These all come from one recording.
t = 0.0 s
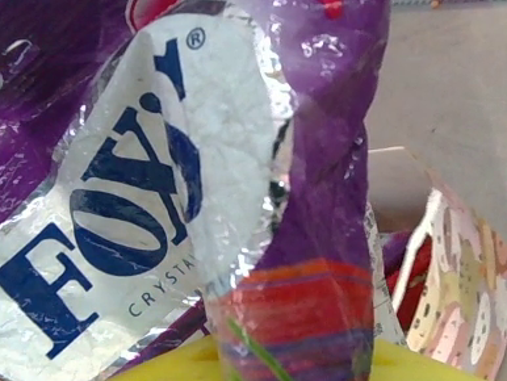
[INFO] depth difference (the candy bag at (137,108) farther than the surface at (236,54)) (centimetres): 2.1
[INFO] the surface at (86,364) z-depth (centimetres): 9.9
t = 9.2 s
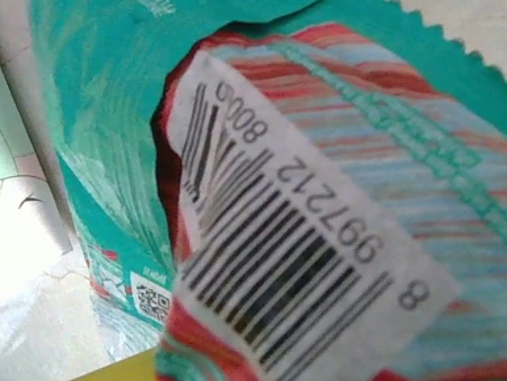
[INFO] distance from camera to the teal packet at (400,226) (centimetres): 5.1
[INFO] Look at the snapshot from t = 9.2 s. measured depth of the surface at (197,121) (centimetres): 6.8
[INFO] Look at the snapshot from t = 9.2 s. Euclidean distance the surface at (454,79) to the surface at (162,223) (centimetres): 5.2
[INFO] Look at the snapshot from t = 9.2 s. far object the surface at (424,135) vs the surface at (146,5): surface at (146,5)
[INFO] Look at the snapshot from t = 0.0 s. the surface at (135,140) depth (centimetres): 8.1
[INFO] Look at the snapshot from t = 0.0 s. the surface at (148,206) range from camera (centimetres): 8.8
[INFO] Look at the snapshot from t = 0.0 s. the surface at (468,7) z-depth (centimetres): 67.2
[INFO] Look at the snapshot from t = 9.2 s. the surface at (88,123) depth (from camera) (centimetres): 8.6
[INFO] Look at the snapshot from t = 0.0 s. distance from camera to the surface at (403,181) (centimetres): 34.6
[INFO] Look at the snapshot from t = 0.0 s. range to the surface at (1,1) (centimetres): 6.6
